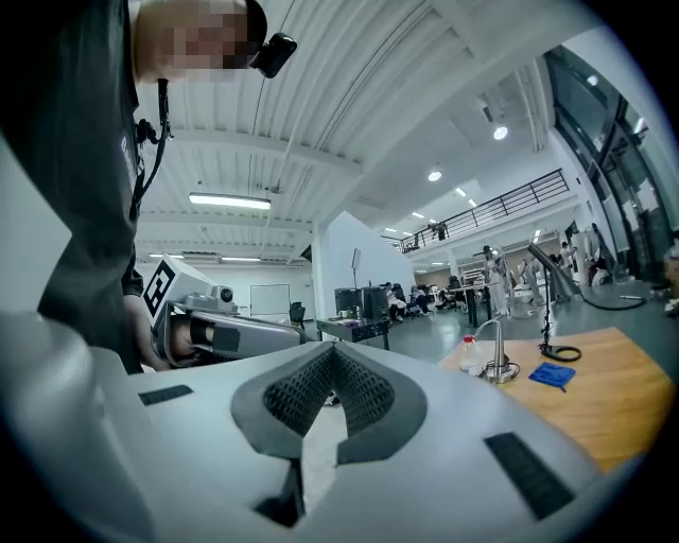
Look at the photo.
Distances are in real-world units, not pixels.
Q1. The point at <350, 227> is how far from the point at <288, 180>?
A1. 7.1 feet

Q2. How far does the camera sit from the point at <465, 147>?
A2. 10.6 feet

Q3. If you stretched a string from the point at <301, 315> straight to the point at <465, 147>, how long would it be?
A3. 21.6 feet

Q4. Calculate the distance from the point at <431, 214> to the point at <475, 186>.
A4. 6.8 feet

Q5. How far from the camera would you say the point at <301, 315> is?
A5. 12.9 feet

Q6. what is distance of the point at <475, 186> to the camera
A6. 14.6 feet

